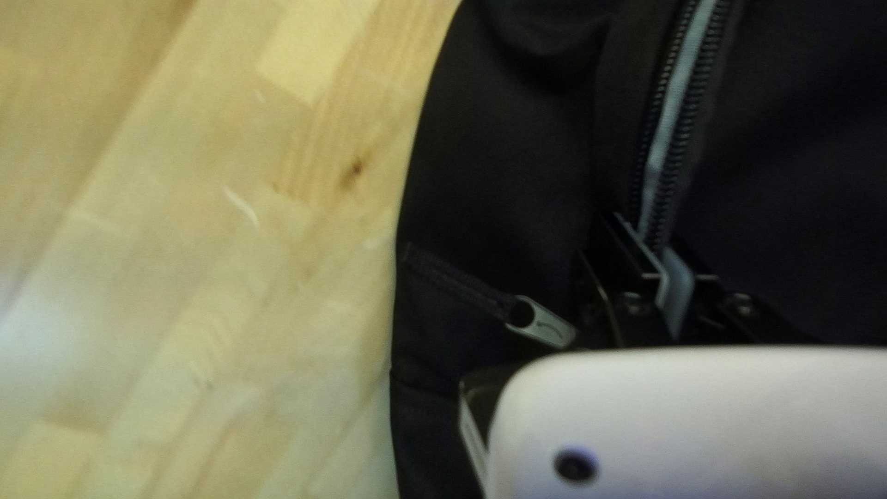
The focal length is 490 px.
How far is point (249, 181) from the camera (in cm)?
21.4
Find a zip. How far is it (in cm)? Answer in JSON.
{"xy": [694, 44], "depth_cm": 13.3}
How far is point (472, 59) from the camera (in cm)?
21.9
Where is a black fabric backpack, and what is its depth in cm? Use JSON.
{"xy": [543, 132], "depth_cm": 20.6}
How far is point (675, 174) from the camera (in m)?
0.138
